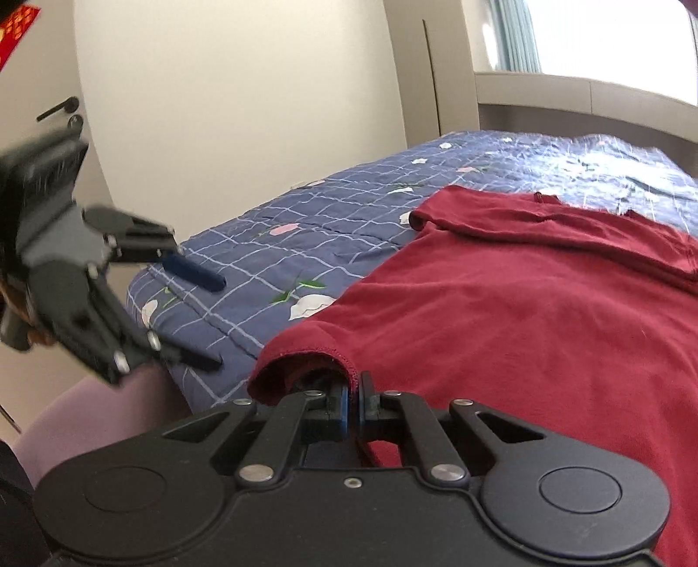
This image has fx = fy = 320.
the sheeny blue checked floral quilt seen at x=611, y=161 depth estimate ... 27 inches
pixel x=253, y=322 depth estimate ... 12 inches
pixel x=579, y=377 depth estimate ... 7 inches
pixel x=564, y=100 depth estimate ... 49 inches
